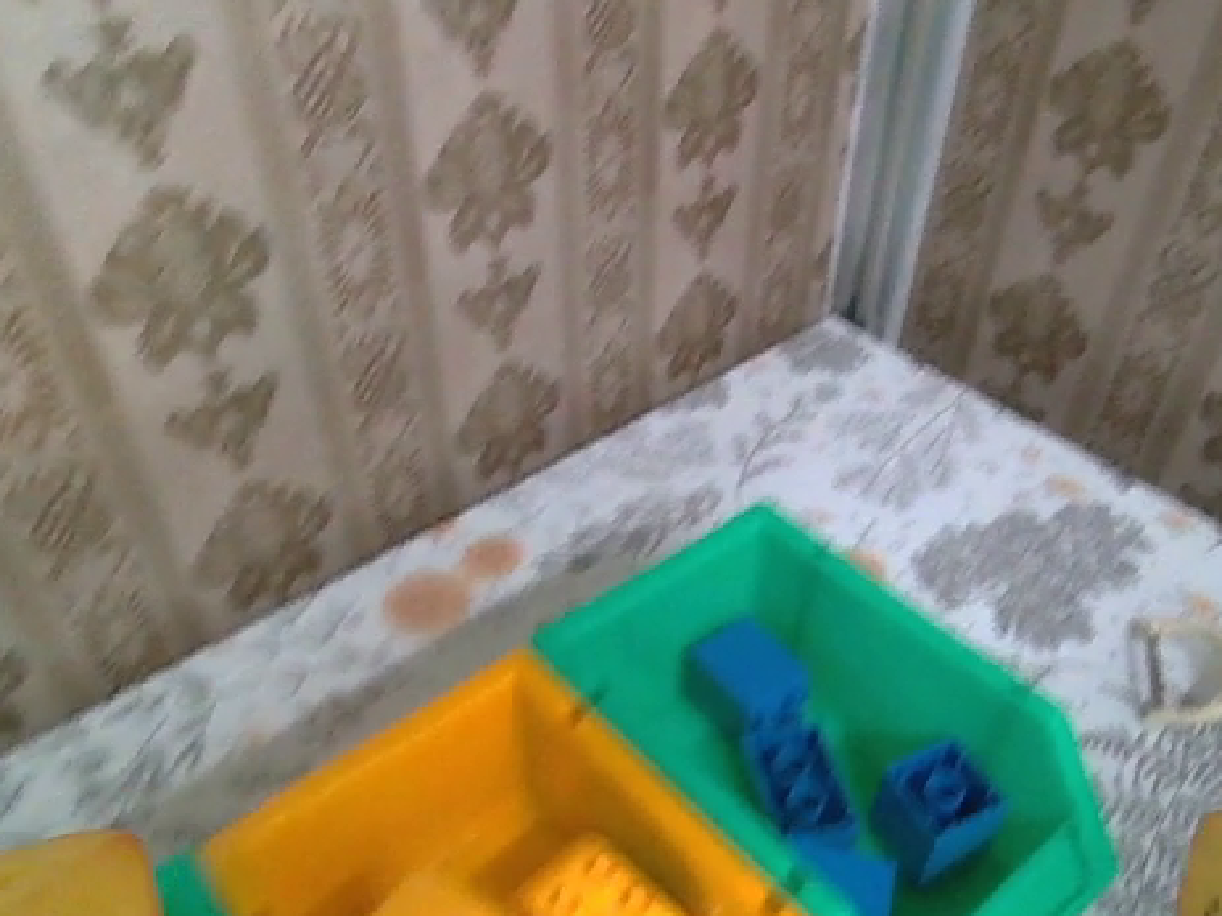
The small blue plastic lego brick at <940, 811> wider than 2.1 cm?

yep

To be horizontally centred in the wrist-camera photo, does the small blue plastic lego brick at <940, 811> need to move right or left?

left

